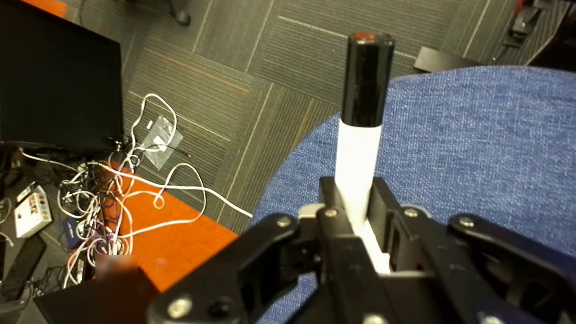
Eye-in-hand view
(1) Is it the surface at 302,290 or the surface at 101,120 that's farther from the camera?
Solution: surface at 101,120
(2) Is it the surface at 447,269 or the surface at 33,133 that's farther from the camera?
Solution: surface at 33,133
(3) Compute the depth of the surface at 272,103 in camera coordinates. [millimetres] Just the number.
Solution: 1183
